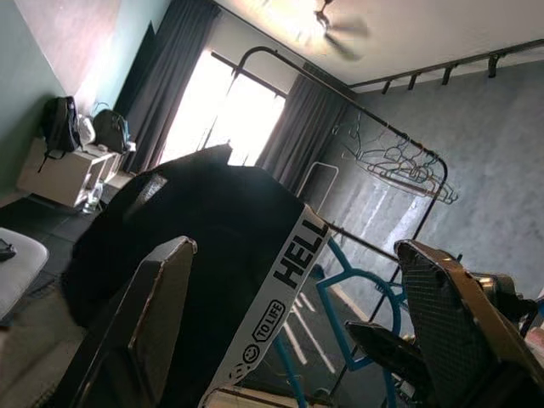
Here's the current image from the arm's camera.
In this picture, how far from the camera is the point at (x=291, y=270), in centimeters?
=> Approximately 21.7 centimeters.
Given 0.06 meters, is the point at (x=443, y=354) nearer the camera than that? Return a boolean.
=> False
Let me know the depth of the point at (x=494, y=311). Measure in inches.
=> Approximately 2.8 inches.
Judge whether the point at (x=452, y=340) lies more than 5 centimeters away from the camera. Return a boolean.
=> True
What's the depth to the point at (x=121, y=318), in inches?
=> Approximately 2.7 inches.
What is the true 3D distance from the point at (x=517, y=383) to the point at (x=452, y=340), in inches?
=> Approximately 0.6 inches.
